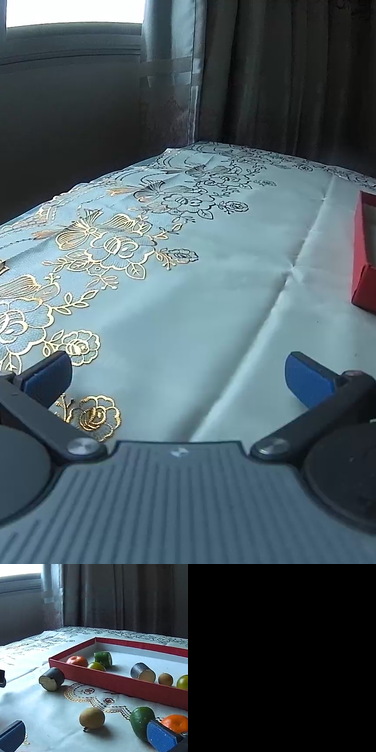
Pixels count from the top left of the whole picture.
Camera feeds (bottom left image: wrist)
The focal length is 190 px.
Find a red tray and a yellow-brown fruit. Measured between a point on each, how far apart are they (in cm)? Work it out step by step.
Red tray: at (139, 686), depth ≈ 27.3 cm
Yellow-brown fruit: at (92, 717), depth ≈ 21.9 cm
Offset in the image plane ≈ 7.9 cm
Depth offset = 27.3 - 21.9 = 5.4 cm
Distance = sqrt(offset in the image plane^2 + depth offset^2) = sqrt(7.9^2 + 5.4^2) = 9.6 cm
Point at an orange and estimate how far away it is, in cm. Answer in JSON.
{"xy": [179, 723], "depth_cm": 17.5}
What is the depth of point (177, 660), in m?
0.396
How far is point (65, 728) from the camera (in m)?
0.230
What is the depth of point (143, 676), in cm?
29.8
